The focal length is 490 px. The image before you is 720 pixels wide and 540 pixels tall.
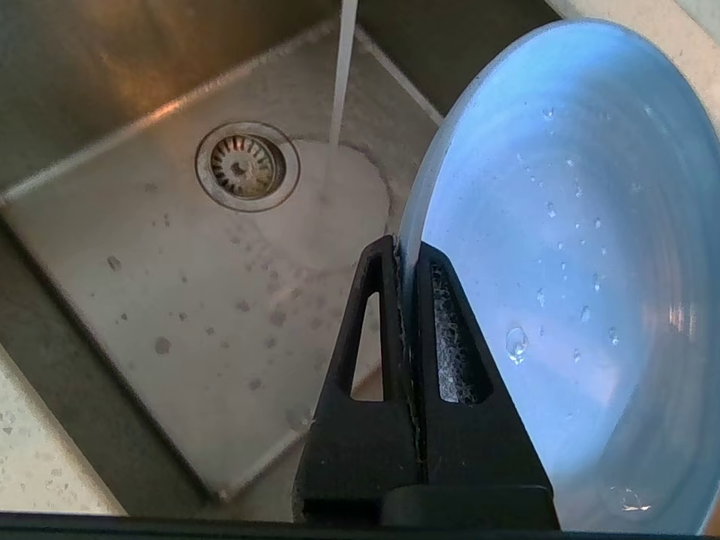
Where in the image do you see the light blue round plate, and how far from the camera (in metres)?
(582, 247), 0.201 metres

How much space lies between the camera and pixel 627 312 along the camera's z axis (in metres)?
0.216

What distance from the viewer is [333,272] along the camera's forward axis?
576 millimetres

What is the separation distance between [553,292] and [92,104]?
49.2 centimetres

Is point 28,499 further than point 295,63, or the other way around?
point 295,63

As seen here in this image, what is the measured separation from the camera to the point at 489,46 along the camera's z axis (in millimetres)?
521

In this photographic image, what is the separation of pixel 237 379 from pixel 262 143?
29.3cm

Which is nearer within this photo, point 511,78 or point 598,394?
point 511,78

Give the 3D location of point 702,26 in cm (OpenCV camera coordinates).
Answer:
(32.1, -22.9, 46.3)

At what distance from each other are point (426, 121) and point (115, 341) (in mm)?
470

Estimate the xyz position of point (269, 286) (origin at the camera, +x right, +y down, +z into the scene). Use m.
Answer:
(-0.103, 0.018, 0.553)

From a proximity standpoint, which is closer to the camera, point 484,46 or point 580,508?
point 580,508

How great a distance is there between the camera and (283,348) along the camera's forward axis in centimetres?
53.1

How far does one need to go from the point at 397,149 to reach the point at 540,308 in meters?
0.492

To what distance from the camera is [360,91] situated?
2.186ft

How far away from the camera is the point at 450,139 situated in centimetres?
13.5

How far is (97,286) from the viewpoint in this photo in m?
0.511

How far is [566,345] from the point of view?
0.196m
